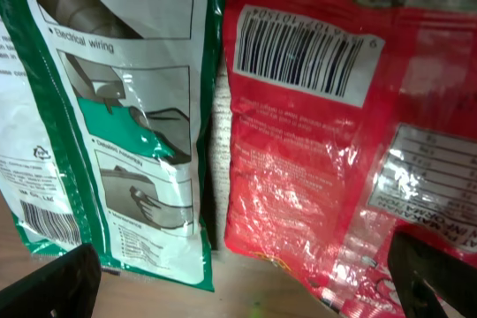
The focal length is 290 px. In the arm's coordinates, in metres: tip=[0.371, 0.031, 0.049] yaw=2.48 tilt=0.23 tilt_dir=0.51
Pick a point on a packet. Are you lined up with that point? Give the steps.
Packet: pixel (87, 140)
Spot straight below the gripper: (243, 194)
Gap right in the picture ≈ -0.068 m
Gap up in the picture ≈ 0.018 m
Picture right, in the arm's axes = (cos(yaw), sin(yaw)) = (cos(2.48), sin(2.48)) = (-0.789, 0.614)
Picture up, in the arm's axes = (-sin(yaw), cos(yaw)) = (-0.614, -0.789)
Move = gap right · picture right + gap up · picture up = -0.068 · (-0.789, 0.614) + 0.018 · (-0.614, -0.789) = (0.043, -0.056) m
Goal = tip + move = (0.371, 0.031) + (0.043, -0.056) = (0.414, -0.025) m
Length of the move = √(0.043² + (-0.056)²) = 0.071 m
Lined up (within 0.02 m)? 0.071 ≥ 0.02, so no
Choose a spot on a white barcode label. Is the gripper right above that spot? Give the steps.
White barcode label: pixel (297, 53)
Spot straight below the gripper: (243, 194)
Gap right in the picture ≈ 0.015 m
Gap up in the picture ≈ 0.059 m
Picture right, in the arm's axes = (cos(yaw), sin(yaw)) = (cos(2.48), sin(2.48)) = (-0.789, 0.614)
Picture up, in the arm's axes = (-sin(yaw), cos(yaw)) = (-0.614, -0.789)
Move = gap right · picture right + gap up · picture up = 0.015 · (-0.789, 0.614) + 0.059 · (-0.614, -0.789) = (-0.048, -0.037) m
Goal = tip + move = (0.371, 0.031) + (-0.048, -0.037) = (0.323, -0.006) m
Length of the move = √((-0.048)² + (-0.037)²) = 0.061 m
Lined up (within 0.02 m)? 0.061 ≥ 0.02, so no
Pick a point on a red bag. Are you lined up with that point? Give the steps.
Red bag: pixel (377, 93)
Spot straight below the gripper: (243, 194)
Gap right in the picture ≈ 0.036 m
Gap up in the picture ≈ 0.052 m
Picture right, in the arm's axes = (cos(yaw), sin(yaw)) = (cos(2.48), sin(2.48)) = (-0.789, 0.614)
Picture up, in the arm's axes = (-sin(yaw), cos(yaw)) = (-0.614, -0.789)
Move = gap right · picture right + gap up · picture up = 0.036 · (-0.789, 0.614) + 0.052 · (-0.614, -0.789) = (-0.060, -0.019) m
Goal = tip + move = (0.371, 0.031) + (-0.060, -0.019) = (0.311, 0.012) m
Length of the move = √((-0.060)² + (-0.019)²) = 0.063 m
Lined up (within 0.02 m)? 0.063 ≥ 0.02, so no
